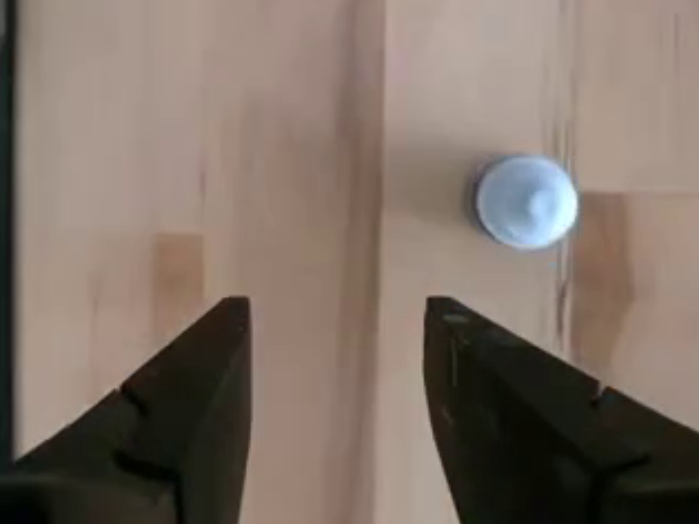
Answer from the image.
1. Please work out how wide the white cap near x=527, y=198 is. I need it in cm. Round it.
2 cm
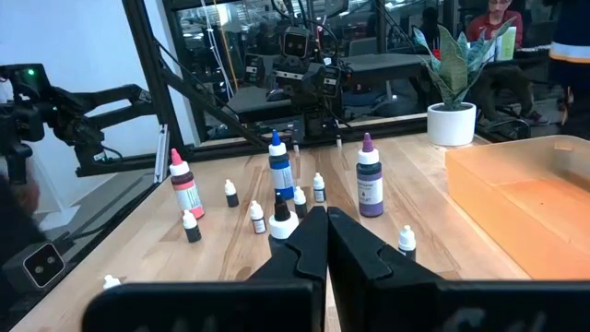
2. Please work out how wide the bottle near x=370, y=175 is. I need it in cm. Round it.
3 cm
